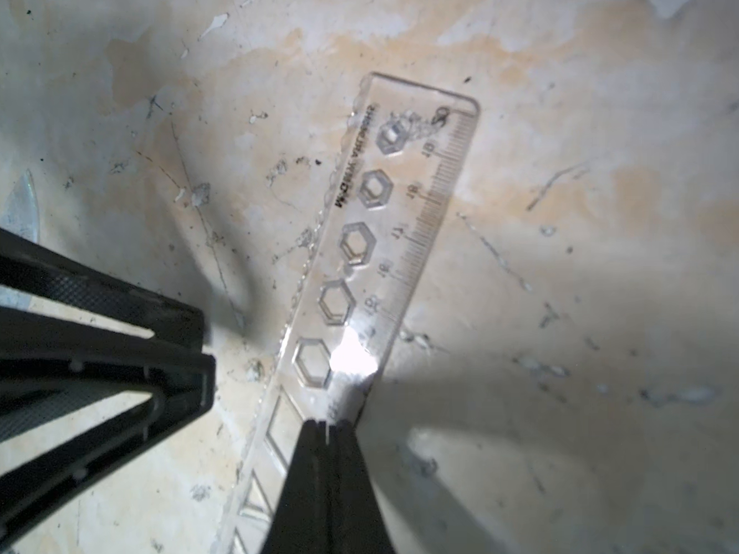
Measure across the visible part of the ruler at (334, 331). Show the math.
Physical size ≈ 3.1 cm
Opposite edges: (290, 318), (390, 349)
Size in the image = √((390 − 290)² + (349 − 318)²) = 105 px
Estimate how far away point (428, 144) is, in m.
0.092
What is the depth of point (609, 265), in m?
0.075
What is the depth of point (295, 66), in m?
0.112
